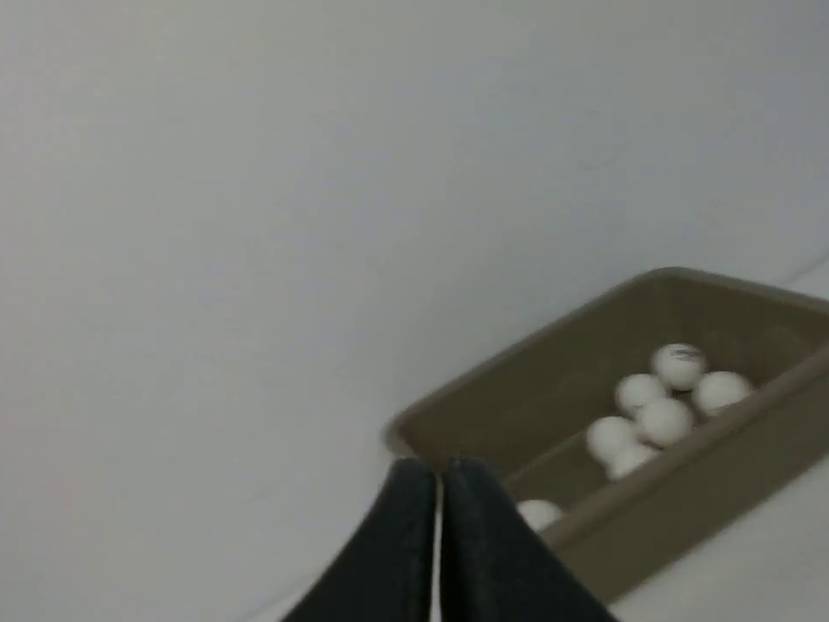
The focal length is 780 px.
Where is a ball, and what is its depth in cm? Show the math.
Pixel: (678, 364)
Opposite edges: (665, 383), (692, 345)
Span in pixels = sqrt((692 - 665)^2 + (383 - 345)^2) = 47 px
Real span ≈ 3.8 cm
Distance from the camera = focal length * real span / span in pixels = 780 * 3.8 / 47 = 63.1 cm
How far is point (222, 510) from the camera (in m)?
0.621
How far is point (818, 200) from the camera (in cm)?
78.7
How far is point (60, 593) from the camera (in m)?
0.589
